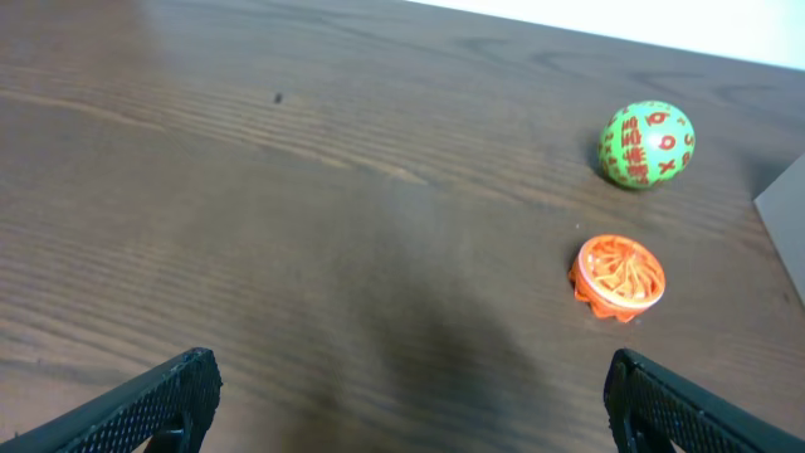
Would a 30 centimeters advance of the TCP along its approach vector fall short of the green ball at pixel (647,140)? no
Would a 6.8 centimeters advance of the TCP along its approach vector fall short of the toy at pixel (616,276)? yes
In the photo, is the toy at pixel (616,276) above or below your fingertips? In the photo, the toy at pixel (616,276) is above the fingertips.
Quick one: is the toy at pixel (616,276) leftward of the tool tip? no
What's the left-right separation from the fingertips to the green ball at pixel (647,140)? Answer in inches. For the green ball at pixel (647,140): 7 inches right.
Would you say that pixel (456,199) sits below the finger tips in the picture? No.
